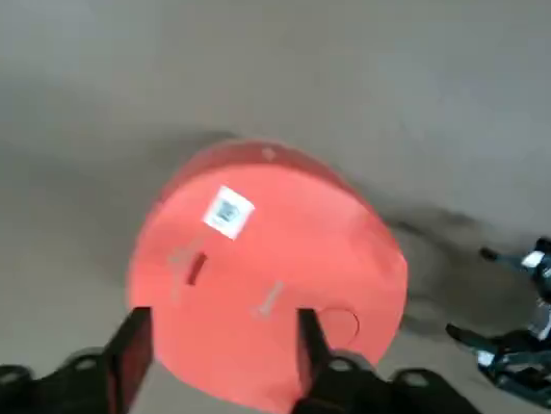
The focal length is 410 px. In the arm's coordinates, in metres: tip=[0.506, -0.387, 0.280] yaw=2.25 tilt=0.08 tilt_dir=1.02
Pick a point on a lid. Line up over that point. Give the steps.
Lid: at (256, 262)
Going straight down, the gripper lands at: (232, 243)
Error right in the image ≈ 0.015 m
Error up in the image ≈ -0.013 m
Image right, in the arm's axes = (cos(yaw), sin(yaw)) = (cos(2.25), sin(2.25)) = (-0.628, 0.778)
Image up, in the arm's axes = (-sin(yaw), cos(yaw)) = (-0.778, -0.628)
Move = error right · image right + error up · image up = 0.015 · (-0.628, 0.778) + (-0.013) · (-0.778, -0.628) = (0.001, 0.020) m
Goal = tip + move = (0.506, -0.387) + (0.001, 0.020) = (0.507, -0.367) m
Distance to move = √(0.001² + 0.020²) = 0.02002 m
Lined up before the move (within 0.02 m)? 0.02002 ≥ 0.02, so no
